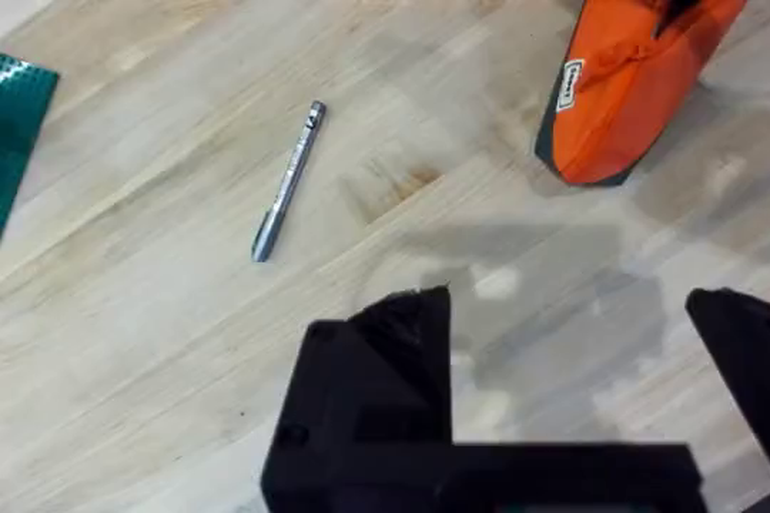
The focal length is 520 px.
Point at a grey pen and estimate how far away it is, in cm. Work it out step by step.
Pixel: (290, 180)
Opposite edges: (257, 260), (320, 102)
Span in pixels = √((320 - 257)² + (260 - 102)²) = 170 px
True span ≈ 14.3 cm
Distance from the camera = focal length · true span / span in pixels = 520 · 14.3 / 170 = 43.7 cm
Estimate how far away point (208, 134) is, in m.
0.445
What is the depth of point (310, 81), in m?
0.441
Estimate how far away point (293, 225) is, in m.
0.439
